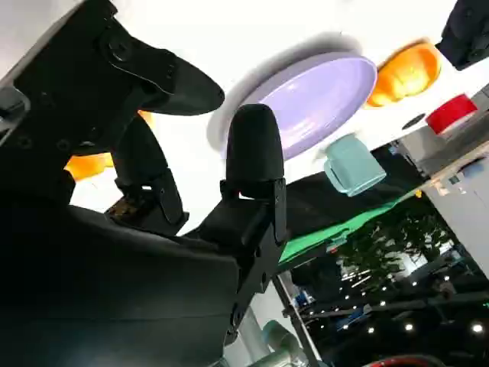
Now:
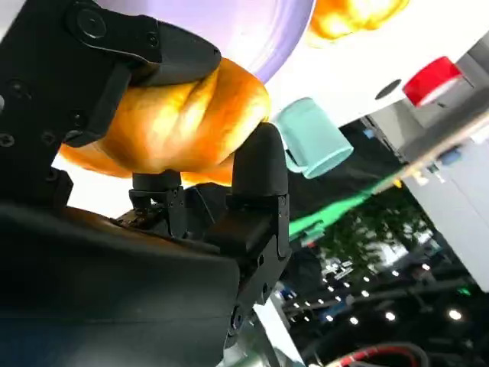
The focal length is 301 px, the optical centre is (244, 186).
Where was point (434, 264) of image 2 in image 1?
[455, 275]
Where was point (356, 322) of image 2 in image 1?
[373, 331]
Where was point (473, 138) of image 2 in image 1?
out of view
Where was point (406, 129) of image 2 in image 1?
[428, 143]
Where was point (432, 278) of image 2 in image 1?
[452, 290]
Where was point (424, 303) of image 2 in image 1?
[445, 315]
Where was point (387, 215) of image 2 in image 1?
[407, 224]
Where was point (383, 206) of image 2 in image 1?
[402, 215]
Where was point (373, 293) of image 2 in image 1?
[391, 303]
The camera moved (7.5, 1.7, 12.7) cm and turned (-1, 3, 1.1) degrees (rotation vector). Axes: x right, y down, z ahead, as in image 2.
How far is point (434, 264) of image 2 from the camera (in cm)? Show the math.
Same point in image 1: (455, 275)
Lens distortion: small
With the camera's turn undone = (455, 275) rotated by (1, -3, -1.1) degrees = (433, 263)
Parallax in x = 433 - 434 = -1 px, too small to triangulate
Depth: about 401.4 cm
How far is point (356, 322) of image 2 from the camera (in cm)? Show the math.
Same point in image 1: (373, 331)
Lens distortion: small
With the camera's turn undone = (373, 331) rotated by (1, -3, -1.1) degrees = (356, 319)
Parallax in y = 319 - 322 = -3 px, too small to triangulate
Depth: about 441.2 cm
